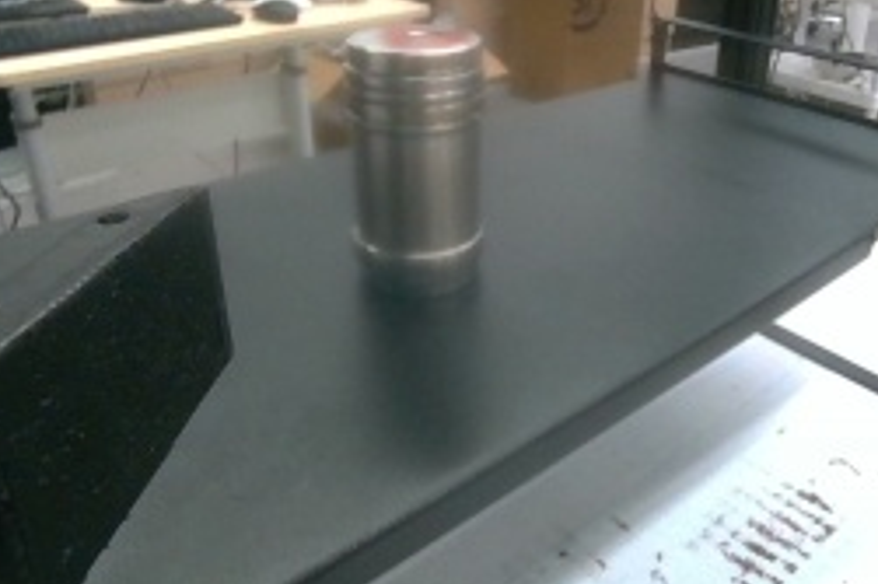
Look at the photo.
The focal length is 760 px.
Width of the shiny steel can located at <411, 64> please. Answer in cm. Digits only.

3.7

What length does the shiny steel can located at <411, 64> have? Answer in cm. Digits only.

8.3

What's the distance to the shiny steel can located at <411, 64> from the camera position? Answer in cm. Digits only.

21.1

